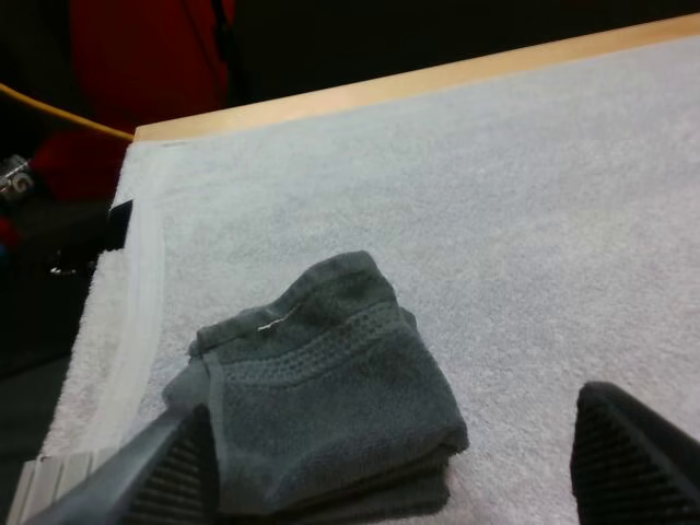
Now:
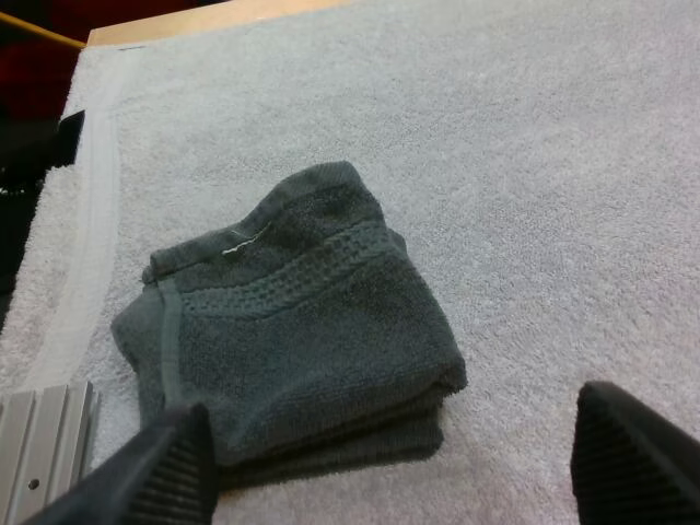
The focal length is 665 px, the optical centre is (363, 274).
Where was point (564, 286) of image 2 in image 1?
[556, 358]
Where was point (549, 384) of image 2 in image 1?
[543, 447]
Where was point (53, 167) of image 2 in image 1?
[104, 251]
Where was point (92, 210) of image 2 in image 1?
[140, 290]
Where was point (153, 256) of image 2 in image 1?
[199, 332]
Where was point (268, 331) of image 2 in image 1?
[297, 398]
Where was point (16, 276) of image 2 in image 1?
[72, 348]
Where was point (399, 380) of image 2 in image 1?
[410, 440]
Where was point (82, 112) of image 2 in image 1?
[130, 201]
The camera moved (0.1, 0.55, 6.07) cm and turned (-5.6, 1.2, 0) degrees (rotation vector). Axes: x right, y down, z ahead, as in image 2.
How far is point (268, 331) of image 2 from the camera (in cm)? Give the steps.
Match in image 1: (297, 398)
Lens distortion: small
Corrected for the turn = (297, 398) rotated by (5.6, -1.2, 0) degrees = (284, 332)
Parallax in x = 284 − 268 = 16 px
Pixels from centre = 284 − 363 = -79 px
Depth = (focal length × move right − pixels from centre × move ahead) / parallax = (665 × 0.1 − (-79) × 6.07) / 16 = (66.5 − (-479.53)) / 16 = 546.03 / 16 = 34.1 cm
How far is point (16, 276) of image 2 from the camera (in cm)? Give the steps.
Match in image 1: (72, 348)
Lens distortion: small
Corrected for the turn = (72, 348) rotated by (5.6, -1.2, 0) degrees = (57, 283)
Parallax in x = 57 − 16 = 41 px
Pixels from centre = 57 − 363 = -306 px
Depth = (focal length × move right − pixels from centre × move ahead) / parallax = (665 × 0.1 − (-306) × 6.07) / 41 = (66.5 − (-1857.42)) / 41 = 1923.92 / 41 = 46.9 cm
